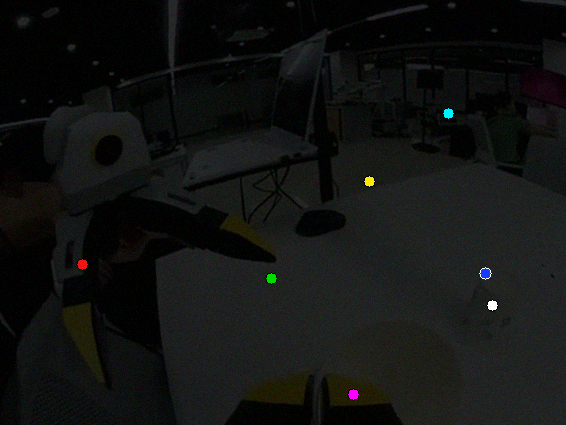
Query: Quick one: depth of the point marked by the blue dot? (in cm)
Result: 24.4 cm
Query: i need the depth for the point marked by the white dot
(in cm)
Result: 21.4 cm
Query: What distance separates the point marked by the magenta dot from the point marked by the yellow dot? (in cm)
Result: 301.4 cm
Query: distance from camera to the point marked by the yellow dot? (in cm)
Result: 291.7 cm
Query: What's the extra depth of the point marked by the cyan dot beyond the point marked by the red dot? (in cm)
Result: 400.8 cm
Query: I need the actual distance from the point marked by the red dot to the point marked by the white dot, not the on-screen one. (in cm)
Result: 36.4 cm
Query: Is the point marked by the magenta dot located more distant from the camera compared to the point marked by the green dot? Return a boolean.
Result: false
